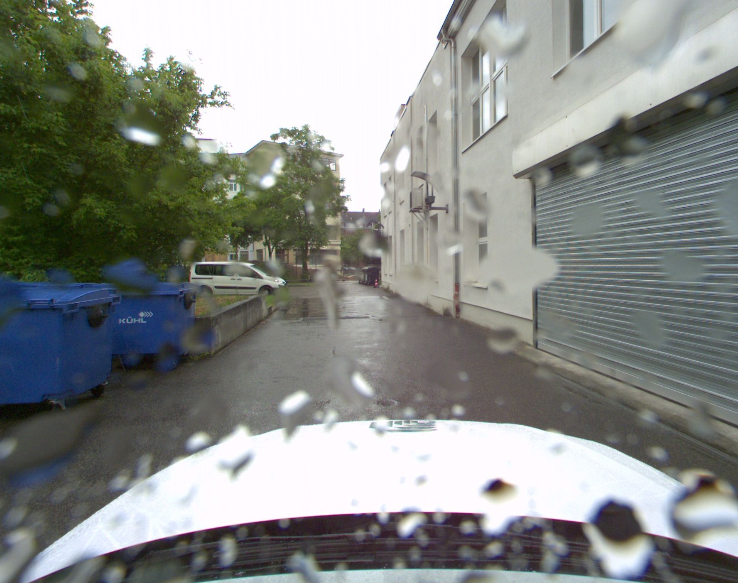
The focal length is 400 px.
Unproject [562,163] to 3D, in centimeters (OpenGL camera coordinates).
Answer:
(317, 207, -627)

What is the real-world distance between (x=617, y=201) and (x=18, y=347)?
709 cm

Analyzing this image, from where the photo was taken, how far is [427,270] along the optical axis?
15.0 meters

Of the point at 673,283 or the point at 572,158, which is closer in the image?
the point at 673,283

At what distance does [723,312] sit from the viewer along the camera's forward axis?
12.3ft

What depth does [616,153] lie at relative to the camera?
5.10 m

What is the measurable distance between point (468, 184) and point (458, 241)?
175 centimetres

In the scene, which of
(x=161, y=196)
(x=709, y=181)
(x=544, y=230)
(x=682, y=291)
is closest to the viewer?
(x=709, y=181)

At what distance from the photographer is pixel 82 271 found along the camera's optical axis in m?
9.48

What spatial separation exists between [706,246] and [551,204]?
300 centimetres

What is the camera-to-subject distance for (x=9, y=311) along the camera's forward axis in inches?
171

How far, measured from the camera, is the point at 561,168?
633 centimetres

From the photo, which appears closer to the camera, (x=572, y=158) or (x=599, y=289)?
(x=599, y=289)

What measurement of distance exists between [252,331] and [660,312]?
8.64 meters

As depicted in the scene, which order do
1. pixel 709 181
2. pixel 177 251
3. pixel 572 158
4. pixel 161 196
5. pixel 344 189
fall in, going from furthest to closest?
1. pixel 344 189
2. pixel 177 251
3. pixel 161 196
4. pixel 572 158
5. pixel 709 181

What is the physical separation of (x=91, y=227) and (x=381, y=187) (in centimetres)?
1972

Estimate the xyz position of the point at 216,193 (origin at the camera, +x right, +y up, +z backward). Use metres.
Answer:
(-4.67, 3.02, -12.67)

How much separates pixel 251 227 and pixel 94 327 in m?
33.8

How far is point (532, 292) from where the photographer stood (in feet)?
24.3

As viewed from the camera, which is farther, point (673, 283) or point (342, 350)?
point (342, 350)

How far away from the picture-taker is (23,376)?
4.44 meters

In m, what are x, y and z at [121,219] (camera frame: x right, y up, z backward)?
(-5.31, 1.57, -9.06)

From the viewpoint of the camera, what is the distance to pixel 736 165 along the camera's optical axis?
350 centimetres
